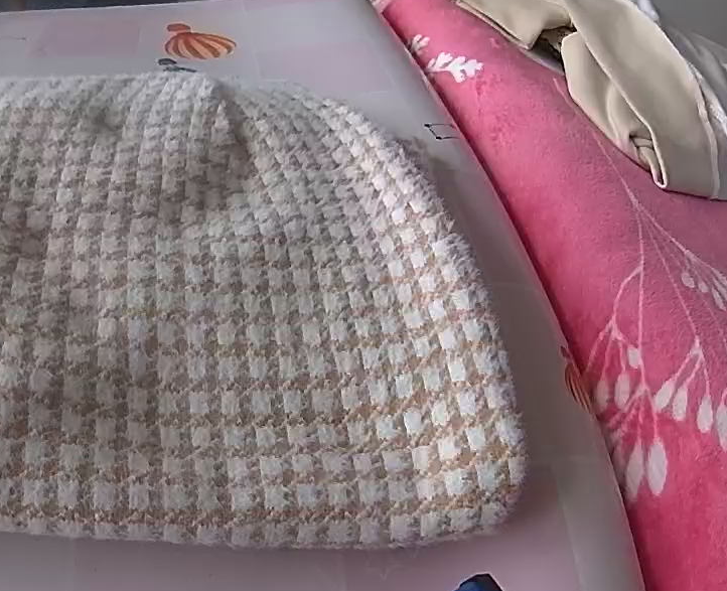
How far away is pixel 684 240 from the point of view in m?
0.399

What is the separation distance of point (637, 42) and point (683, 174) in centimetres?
15.8

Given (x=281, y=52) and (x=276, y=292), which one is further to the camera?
(x=281, y=52)

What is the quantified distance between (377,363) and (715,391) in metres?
0.189

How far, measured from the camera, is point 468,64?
1.692ft

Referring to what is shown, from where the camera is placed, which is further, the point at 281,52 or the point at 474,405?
the point at 281,52

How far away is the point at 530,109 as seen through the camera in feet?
1.517

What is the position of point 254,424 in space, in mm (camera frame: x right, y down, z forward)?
(-39, 47, 220)

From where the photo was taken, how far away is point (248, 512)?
197 mm

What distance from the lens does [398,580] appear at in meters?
0.214

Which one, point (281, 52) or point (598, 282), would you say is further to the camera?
point (281, 52)

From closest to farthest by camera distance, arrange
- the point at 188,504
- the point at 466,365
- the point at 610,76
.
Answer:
the point at 188,504 < the point at 466,365 < the point at 610,76

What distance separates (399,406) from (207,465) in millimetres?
77

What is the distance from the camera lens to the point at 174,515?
188 millimetres

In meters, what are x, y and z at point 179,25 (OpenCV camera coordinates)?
(-0.159, -0.270, 0.551)

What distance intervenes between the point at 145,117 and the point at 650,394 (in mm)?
294

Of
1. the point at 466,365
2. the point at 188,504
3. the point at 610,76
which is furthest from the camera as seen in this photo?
the point at 610,76

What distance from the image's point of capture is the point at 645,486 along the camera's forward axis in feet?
0.887

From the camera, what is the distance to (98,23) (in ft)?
1.767

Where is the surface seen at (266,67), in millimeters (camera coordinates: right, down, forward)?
(-70, -190, 490)

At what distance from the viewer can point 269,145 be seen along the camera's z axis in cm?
32.0

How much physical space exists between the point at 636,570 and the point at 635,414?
83mm

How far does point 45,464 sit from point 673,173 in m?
0.483
